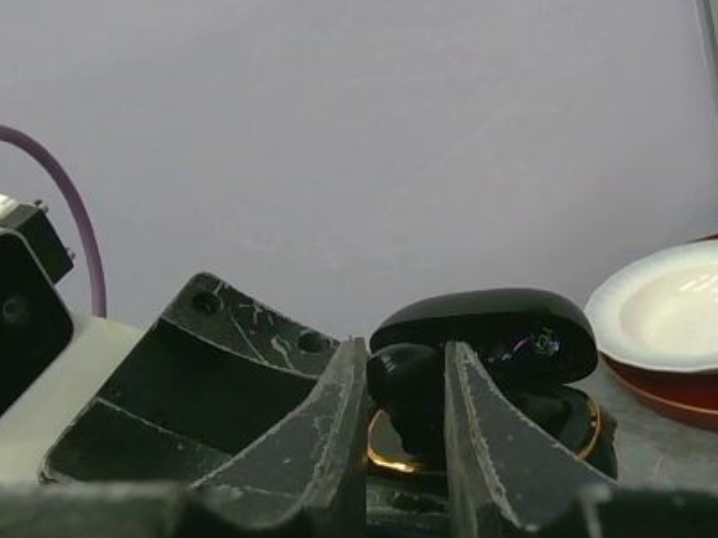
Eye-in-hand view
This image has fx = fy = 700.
Between the surface at x=164, y=214 and the surface at x=325, y=483, how far is it? Tell me briefly.
Answer: Just about 55.7 cm.
How much is the distance from the surface at x=695, y=248 to the surface at x=517, y=286? Tell me briefly.
Answer: roughly 18.5 cm
Taking 30 cm as the threshold, is the surface at x=61, y=112 beyond it from the camera?
Answer: yes
What's the distance from my viewpoint to the surface at x=164, y=214? Tell me briefly.
Answer: I'd estimate 60.8 cm.
Give me the depth of the surface at x=695, y=248. Tell me briefly.
Answer: 66.4 cm from the camera.
Judging from the image, how far is the surface at x=162, y=372 from the surface at x=437, y=277? Tell me briefly.
Answer: Around 54.3 cm.
Find the depth of the surface at x=517, y=286. Tell me briefly.
Answer: It's about 75.1 cm away.
